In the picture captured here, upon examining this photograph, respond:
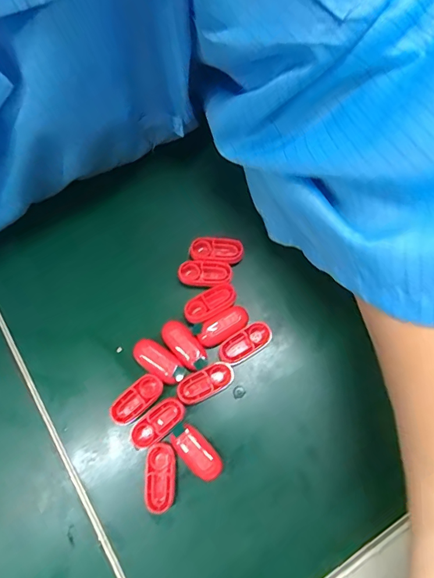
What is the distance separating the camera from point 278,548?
0.743ft

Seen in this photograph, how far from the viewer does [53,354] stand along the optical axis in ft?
0.849

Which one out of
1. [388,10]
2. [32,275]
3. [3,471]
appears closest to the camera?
[388,10]

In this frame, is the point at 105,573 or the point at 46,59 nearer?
the point at 46,59

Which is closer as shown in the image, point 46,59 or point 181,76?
point 46,59

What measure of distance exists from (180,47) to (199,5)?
2.5 cm

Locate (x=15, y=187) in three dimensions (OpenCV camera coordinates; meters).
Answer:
(-0.116, -0.058, 0.233)

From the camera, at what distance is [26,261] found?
0.887ft

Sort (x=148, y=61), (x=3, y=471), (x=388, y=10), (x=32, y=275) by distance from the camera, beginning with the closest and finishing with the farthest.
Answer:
1. (x=388, y=10)
2. (x=148, y=61)
3. (x=3, y=471)
4. (x=32, y=275)

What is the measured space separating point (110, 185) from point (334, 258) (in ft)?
0.553

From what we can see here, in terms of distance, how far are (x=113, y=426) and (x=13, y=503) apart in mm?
66

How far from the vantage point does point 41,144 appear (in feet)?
0.693

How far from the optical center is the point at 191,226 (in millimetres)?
285

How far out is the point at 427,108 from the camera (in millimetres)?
155

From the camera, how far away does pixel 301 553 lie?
0.225 m

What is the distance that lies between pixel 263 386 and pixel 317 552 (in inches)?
3.47

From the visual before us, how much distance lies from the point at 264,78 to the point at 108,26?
0.262ft

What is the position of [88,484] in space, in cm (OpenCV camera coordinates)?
(-7.3, 11.1, 23.7)

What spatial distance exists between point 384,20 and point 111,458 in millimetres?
257

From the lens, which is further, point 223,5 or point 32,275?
point 32,275

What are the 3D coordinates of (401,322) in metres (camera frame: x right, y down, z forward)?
(0.077, 0.014, 0.176)

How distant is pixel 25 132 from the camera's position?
20.2 cm

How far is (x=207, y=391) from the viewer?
0.793 ft
